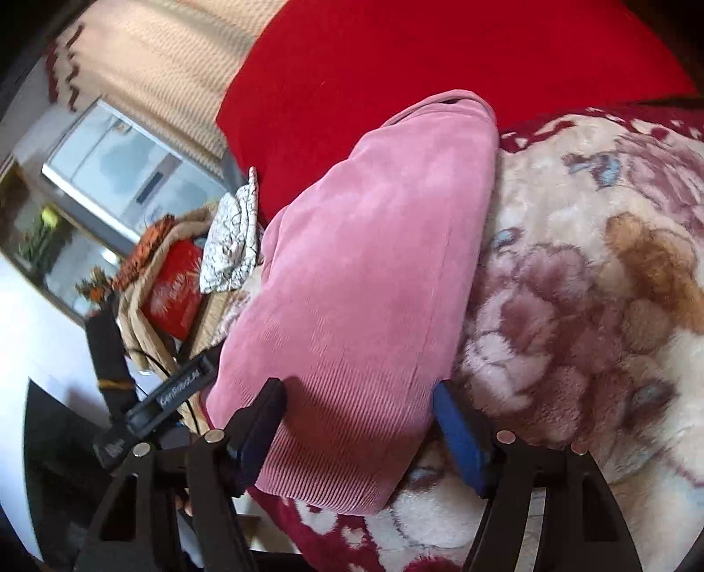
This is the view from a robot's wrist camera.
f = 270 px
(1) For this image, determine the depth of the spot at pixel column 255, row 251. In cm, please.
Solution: ~67.6 cm
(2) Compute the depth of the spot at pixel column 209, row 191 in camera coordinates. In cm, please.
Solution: ~108.9 cm
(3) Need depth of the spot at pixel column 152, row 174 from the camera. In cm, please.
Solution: ~88.5 cm
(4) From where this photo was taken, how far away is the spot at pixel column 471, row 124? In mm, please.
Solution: ~171 mm
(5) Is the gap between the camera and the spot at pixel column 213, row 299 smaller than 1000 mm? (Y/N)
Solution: Y
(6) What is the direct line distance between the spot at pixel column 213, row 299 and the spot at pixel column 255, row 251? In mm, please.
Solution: ~231 mm
